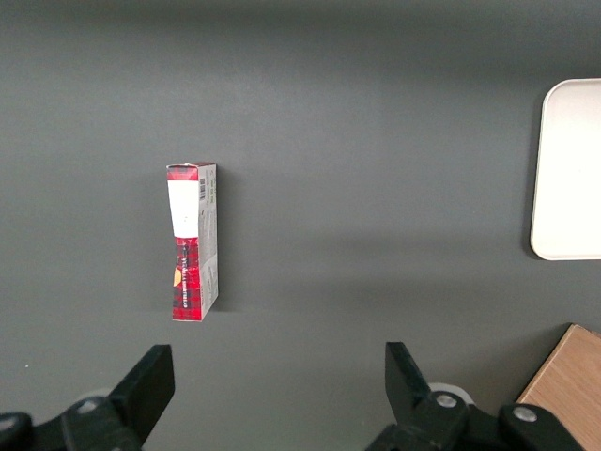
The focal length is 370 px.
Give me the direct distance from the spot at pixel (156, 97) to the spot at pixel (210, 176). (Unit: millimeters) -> Somewhere around 138 millimeters.
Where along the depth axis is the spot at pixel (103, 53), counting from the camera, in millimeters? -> 495 millimeters from the camera.
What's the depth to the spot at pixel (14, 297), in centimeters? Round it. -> It's 55 centimeters away.
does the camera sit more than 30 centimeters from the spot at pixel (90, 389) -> yep
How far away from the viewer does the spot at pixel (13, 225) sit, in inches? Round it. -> 21 inches, roughly.
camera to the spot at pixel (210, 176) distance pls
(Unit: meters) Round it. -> Roughly 0.49 meters from the viewpoint.
